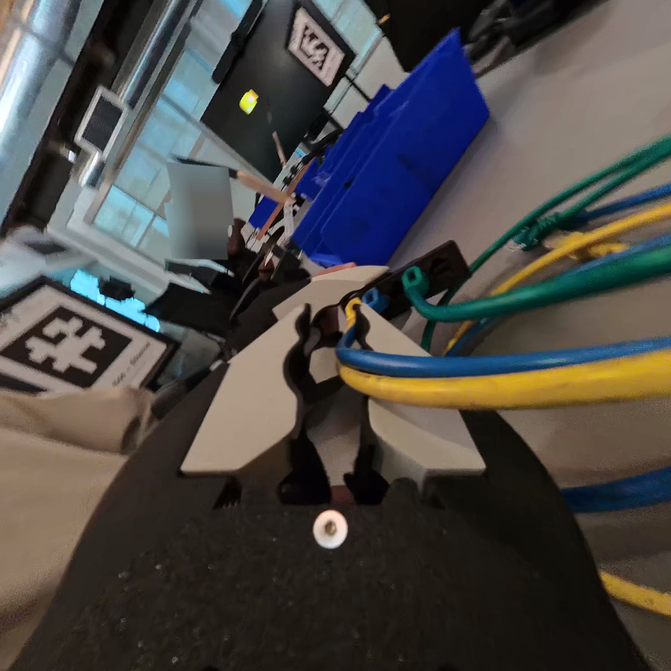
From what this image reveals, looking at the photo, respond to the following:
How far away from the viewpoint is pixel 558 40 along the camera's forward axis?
338mm

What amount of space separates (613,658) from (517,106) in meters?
0.469

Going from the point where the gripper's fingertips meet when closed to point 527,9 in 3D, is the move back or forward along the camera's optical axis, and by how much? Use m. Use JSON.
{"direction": "forward", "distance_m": 0.224}

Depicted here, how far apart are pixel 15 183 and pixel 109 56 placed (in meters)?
2.118

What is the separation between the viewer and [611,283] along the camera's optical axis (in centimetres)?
6.2

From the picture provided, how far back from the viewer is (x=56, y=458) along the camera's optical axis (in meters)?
0.288

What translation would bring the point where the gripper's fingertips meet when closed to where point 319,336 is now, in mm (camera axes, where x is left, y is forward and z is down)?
(13, 82, 16)

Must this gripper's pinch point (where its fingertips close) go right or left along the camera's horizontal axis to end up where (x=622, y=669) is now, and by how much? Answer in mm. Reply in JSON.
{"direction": "right", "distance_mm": 40}

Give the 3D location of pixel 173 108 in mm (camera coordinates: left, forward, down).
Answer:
(2373, 4124, -3320)

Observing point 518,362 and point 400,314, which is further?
point 400,314

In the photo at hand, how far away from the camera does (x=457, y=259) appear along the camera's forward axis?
164 mm

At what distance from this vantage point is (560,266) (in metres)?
0.187

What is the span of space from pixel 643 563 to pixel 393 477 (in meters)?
0.113

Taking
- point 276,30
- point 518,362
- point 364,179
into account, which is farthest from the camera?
point 276,30

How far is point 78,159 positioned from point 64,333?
4.557m

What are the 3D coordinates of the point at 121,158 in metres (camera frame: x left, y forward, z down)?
(3.152, 4.152, -2.611)

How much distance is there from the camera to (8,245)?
3366 mm

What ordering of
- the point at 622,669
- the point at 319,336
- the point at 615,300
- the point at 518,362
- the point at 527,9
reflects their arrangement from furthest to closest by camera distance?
the point at 527,9, the point at 319,336, the point at 615,300, the point at 518,362, the point at 622,669

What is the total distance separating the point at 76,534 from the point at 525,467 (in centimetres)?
36.1

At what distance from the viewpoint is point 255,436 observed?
0.070 m

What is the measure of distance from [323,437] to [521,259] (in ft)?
0.792

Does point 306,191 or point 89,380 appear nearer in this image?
point 89,380

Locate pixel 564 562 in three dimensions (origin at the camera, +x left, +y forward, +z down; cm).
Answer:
(-4.0, 4.9, 3.9)

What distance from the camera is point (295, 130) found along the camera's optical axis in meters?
3.319

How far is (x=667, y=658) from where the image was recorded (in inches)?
3.52

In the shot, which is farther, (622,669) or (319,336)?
(319,336)

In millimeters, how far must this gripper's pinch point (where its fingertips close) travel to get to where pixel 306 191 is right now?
1559
